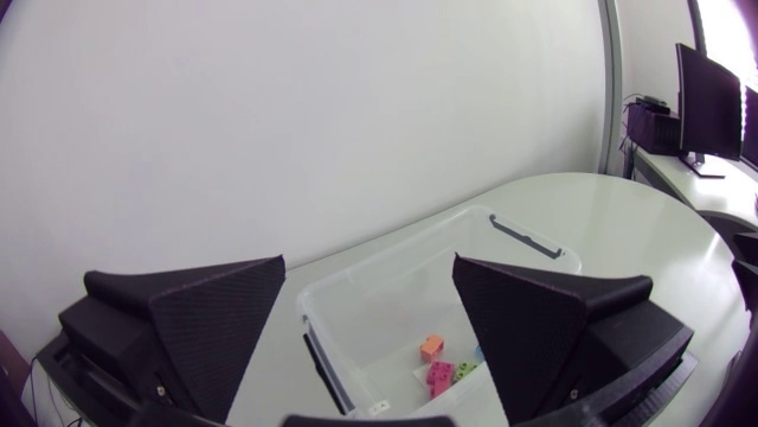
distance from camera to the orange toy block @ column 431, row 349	0.32m
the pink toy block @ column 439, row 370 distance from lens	0.29m
